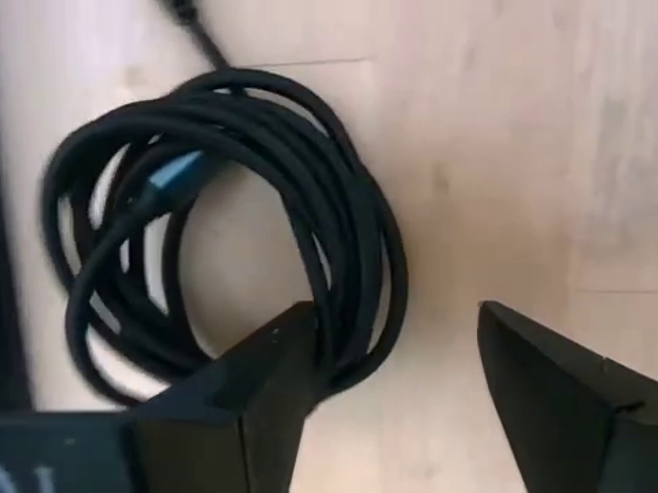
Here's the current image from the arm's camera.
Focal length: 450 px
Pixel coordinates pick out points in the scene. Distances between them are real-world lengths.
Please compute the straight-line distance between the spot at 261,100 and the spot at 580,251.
Approximately 8.2 cm

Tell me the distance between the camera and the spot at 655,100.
Approximately 8.9 cm

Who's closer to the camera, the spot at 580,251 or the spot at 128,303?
The spot at 580,251

